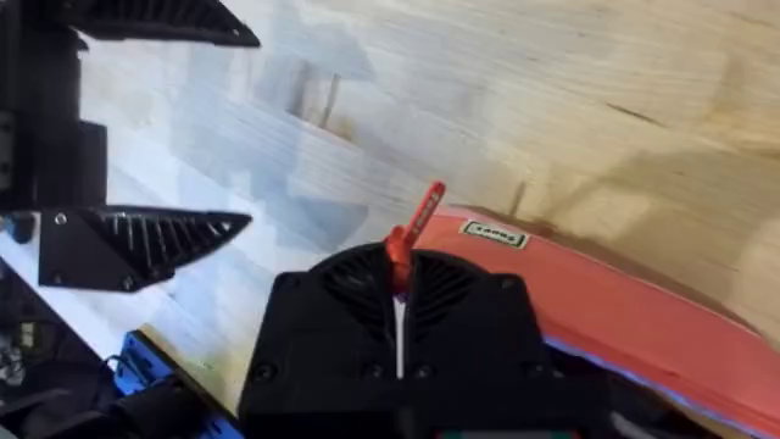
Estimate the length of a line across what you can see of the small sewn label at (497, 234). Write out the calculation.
Real span ≈ 3.6 cm
Edges: (463, 225), (526, 242)
Apparent span = √((526 − 463)² + (242 − 225)²) = 65 px
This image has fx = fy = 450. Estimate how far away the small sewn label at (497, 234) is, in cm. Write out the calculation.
Distance = focal length × real span ÷ apparent span = 450 × 3.6 ÷ 65 = 24.9 cm
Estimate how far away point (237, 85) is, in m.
0.414
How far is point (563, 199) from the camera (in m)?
0.289
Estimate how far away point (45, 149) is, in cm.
22.8
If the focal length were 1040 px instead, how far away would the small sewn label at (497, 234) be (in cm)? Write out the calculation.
Distance = focal length × real span ÷ apparent span = 1040 × 3.6 ÷ 65 = 57.6 cm
